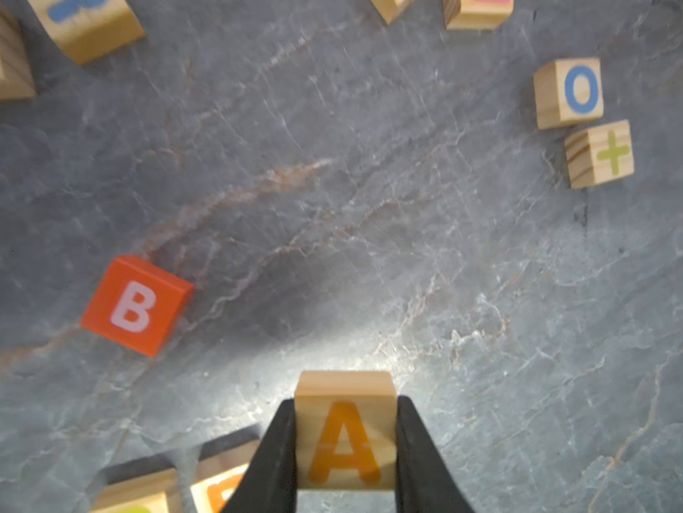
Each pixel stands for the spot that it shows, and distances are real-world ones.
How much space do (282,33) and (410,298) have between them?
0.137 meters

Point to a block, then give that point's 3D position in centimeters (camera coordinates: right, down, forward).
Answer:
[345,439], at (0.1, 4.8, 8.1)

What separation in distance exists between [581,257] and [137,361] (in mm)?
248

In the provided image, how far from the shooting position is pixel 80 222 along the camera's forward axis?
0.119 metres

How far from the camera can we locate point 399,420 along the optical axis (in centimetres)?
8.3

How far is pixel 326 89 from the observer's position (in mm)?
138

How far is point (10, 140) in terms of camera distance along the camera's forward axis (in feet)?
0.366

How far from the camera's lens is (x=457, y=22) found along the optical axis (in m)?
0.146

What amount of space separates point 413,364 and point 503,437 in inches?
2.97

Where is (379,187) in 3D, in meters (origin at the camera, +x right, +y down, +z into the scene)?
(0.019, -0.033, 0.147)

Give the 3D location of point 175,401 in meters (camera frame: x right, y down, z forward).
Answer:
(-0.077, 0.063, 0.132)

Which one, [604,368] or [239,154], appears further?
[604,368]

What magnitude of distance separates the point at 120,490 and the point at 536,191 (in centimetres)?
25.2

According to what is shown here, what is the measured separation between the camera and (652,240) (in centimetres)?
19.2

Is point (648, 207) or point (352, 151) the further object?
point (648, 207)

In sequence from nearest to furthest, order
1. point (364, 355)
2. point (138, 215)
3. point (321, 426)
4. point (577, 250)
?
point (321, 426) → point (138, 215) → point (364, 355) → point (577, 250)

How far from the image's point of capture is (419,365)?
0.521 feet

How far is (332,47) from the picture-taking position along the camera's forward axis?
13.8 centimetres
